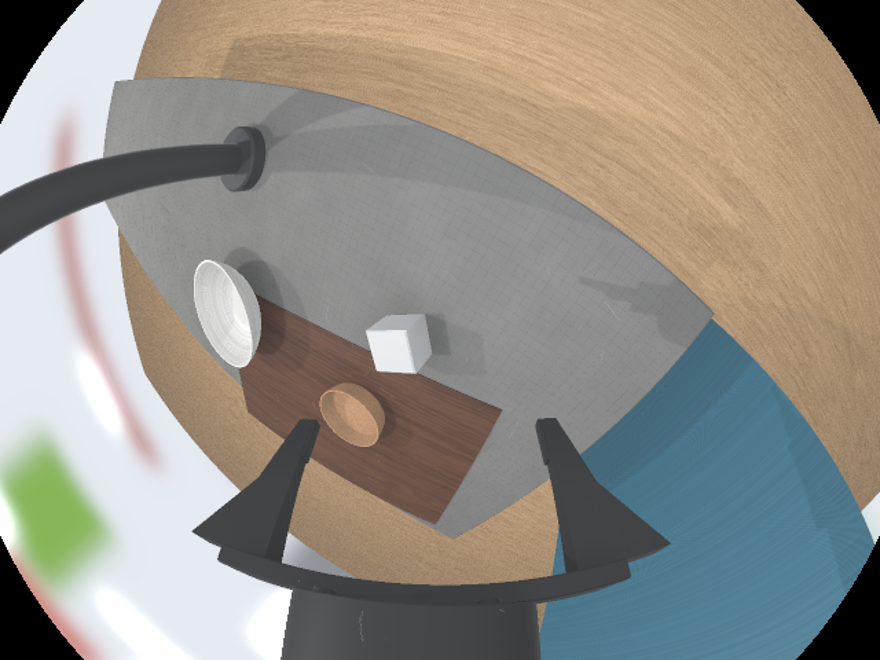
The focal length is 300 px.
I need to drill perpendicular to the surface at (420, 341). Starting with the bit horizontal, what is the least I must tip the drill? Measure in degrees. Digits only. 0
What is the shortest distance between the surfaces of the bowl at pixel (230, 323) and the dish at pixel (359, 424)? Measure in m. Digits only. 0.115
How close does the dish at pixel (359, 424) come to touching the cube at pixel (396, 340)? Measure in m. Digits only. 0.073
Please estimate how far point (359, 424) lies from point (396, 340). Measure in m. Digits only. 0.191
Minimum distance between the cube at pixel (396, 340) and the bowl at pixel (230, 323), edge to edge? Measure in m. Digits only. 0.181
